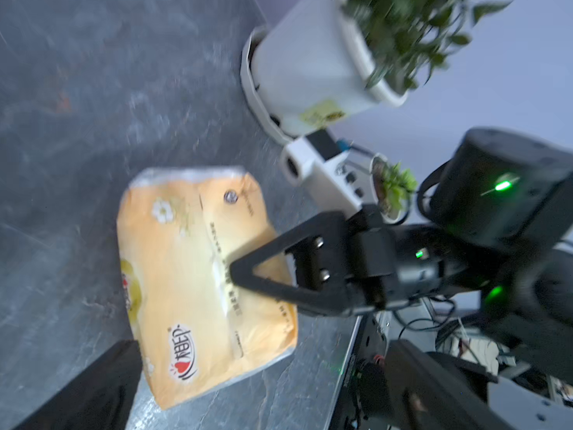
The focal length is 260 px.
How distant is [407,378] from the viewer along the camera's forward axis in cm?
8.7

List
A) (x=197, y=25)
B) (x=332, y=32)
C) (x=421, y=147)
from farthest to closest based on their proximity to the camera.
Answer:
(x=421, y=147), (x=197, y=25), (x=332, y=32)

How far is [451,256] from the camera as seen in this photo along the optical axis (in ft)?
0.611

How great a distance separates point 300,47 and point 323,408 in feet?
1.274

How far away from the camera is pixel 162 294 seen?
0.153m

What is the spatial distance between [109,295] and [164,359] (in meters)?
0.075

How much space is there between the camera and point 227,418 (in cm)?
23.5

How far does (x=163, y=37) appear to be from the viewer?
25.2 centimetres

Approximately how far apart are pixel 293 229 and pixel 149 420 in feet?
0.559

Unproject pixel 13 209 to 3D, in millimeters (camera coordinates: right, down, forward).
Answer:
(-174, -3, 148)

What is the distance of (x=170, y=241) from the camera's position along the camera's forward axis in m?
0.162

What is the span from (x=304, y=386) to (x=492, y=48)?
18.55 inches

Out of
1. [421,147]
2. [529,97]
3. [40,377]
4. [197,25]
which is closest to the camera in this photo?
[40,377]

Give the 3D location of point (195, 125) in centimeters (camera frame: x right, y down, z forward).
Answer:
(-9.6, -8.8, 26.3)

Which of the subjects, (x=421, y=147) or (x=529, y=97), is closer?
(x=529, y=97)

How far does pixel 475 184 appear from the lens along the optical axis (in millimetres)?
162

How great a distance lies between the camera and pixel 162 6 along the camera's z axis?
257mm

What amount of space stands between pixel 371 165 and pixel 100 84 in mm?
306

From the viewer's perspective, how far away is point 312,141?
0.762 feet

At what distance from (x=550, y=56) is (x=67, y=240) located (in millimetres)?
556

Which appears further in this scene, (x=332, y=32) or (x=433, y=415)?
(x=332, y=32)

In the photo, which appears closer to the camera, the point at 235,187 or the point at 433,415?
the point at 433,415

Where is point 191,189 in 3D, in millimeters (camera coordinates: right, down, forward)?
(-67, -17, 177)
